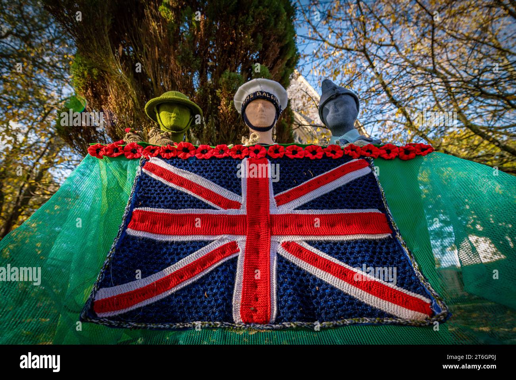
Operator: Check the length of the white sailor cap. (Unit: m) No need to be exact.
Robot: Looks like 0.2 m.
Operator: Would the grey knitted helmet near [333, 94] make it through a 0.4 m-wide passage? Reply YES or NO.
Robot: YES
Operator: From where this photo was taken, how far away is the white sailor cap, in m? No need to be exact.
Robot: It's roughly 1.3 m from the lens.
Operator: Estimate the camera's range to the grey knitted helmet near [333, 94]. (Unit: m) No need to be exact.
Robot: Its depth is about 1.5 m.
